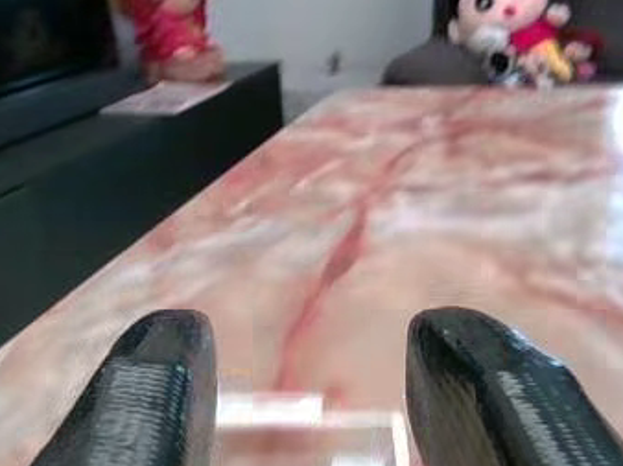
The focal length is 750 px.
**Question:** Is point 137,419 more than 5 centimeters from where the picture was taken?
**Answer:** yes

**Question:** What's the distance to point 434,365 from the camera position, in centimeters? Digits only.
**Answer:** 8.9

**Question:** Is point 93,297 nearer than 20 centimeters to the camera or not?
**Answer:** no

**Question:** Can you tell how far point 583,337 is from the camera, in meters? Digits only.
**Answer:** 0.361

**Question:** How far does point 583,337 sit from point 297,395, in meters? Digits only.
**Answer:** 0.140

